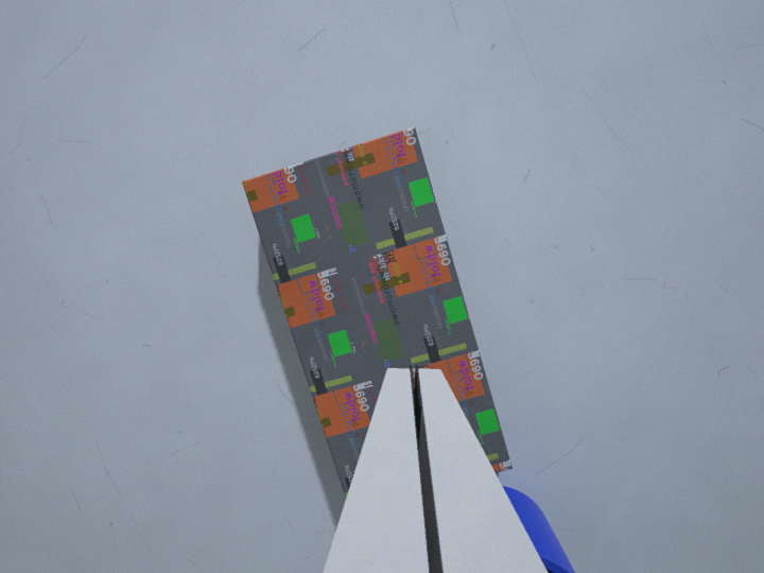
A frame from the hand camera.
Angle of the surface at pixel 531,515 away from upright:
2°
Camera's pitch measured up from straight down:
8°
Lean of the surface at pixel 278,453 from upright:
90°
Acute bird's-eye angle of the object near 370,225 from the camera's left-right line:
73°
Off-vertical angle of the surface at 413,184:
90°
